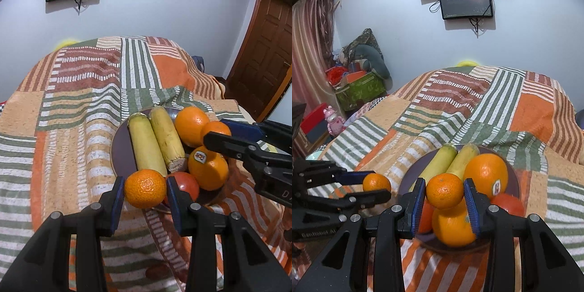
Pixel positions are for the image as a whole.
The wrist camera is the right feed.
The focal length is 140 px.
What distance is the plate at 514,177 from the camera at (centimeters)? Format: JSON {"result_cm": 18.9}
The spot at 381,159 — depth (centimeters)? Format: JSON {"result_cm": 30.5}
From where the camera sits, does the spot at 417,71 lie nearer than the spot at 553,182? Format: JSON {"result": false}
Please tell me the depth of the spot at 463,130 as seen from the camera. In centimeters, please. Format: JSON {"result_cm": 32.6}
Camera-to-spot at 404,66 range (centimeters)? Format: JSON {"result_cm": 125.5}
